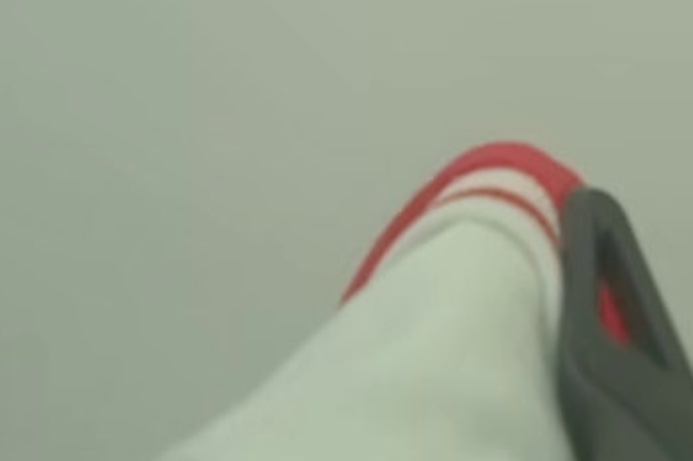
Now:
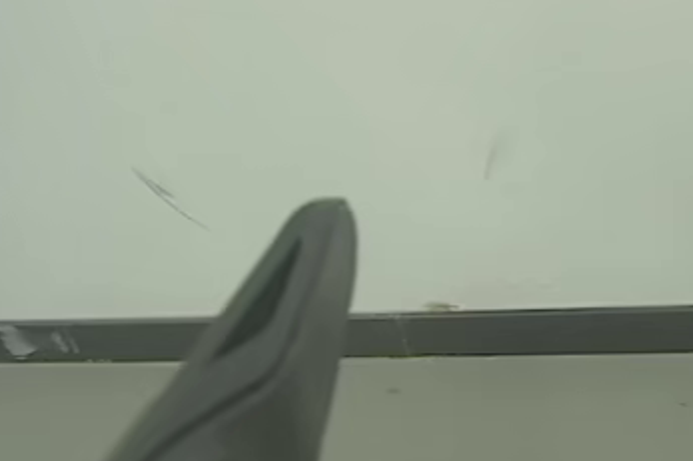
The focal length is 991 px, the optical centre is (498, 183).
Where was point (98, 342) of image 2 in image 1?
out of view
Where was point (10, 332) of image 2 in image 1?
out of view
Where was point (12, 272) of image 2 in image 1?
out of view
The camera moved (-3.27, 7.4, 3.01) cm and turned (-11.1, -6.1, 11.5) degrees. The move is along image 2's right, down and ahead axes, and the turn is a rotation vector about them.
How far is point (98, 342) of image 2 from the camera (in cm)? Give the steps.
Same point in image 1: out of view, so can't triangulate
Estimated depth ≈ 85.3 cm
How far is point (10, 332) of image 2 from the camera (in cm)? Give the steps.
Same point in image 1: out of view, so can't triangulate
Estimated depth ≈ 86.6 cm
